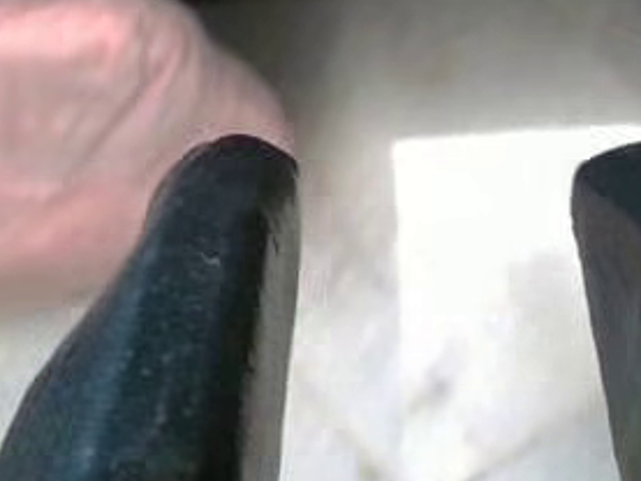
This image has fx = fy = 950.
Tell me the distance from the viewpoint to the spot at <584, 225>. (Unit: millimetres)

97 mm

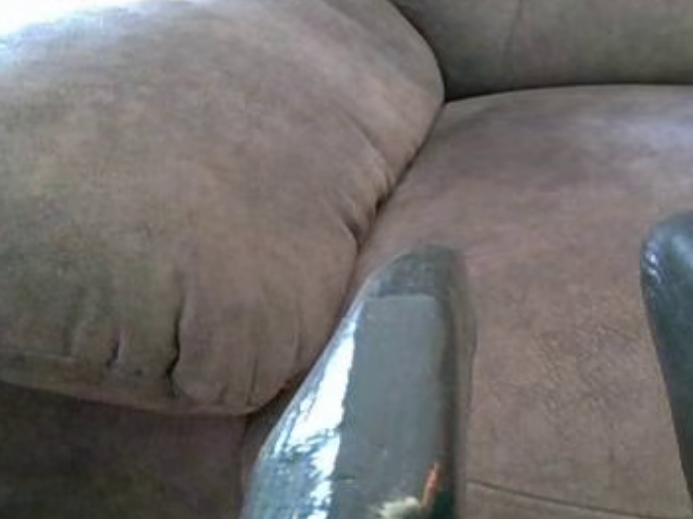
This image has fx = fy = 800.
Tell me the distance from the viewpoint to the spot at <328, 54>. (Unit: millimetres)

567 mm

